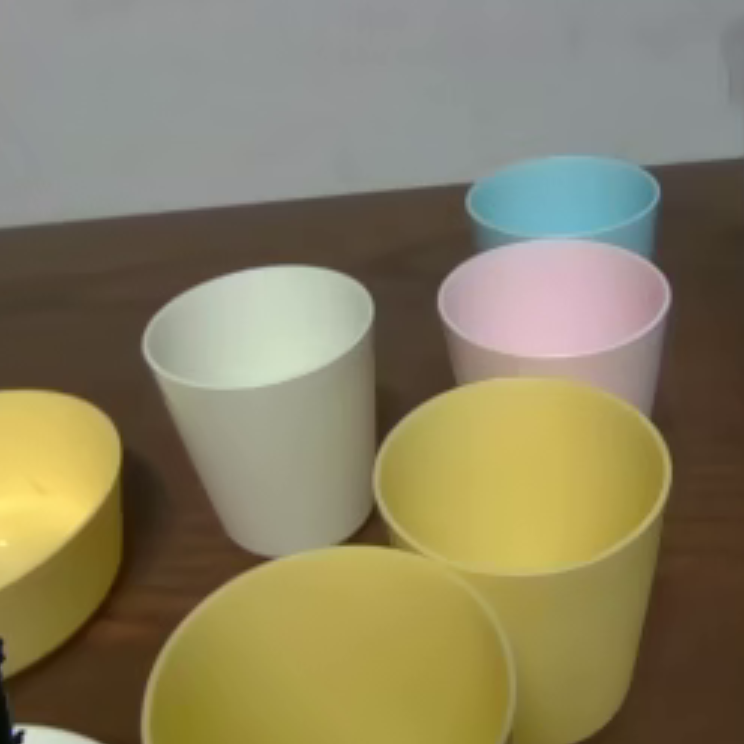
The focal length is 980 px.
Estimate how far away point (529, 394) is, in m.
0.283
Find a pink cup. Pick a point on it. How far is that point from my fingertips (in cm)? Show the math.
Where the fingertips would meet: pixel (445, 680), depth: about 9.5 cm
Pink cup: pixel (556, 304), depth: about 35.6 cm
Forward = object depth - fingertip depth = 35.6 - 9.5 = 26.1 cm
Right of the fingertips: about 3.8 cm
Down from the fingertips: about -4.5 cm
Straight-line distance = sqrt(forward^2 + right^2 + down^2) = sqrt(26.1^2 + 3.8^2 + (-4.5)^2) = 26.8 cm
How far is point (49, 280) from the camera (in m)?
0.552
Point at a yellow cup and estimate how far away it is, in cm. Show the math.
Location: (523, 469)
Edges: (467, 385), (633, 667)
Span in the image = sqrt((633 - 467)^2 + (667 - 385)^2) = 327 px
Physical span: about 9.0 cm
Distance = focal length * physical span / span in the image = 980 * 9.0 / 327 = 27.0 cm
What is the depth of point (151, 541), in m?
0.361
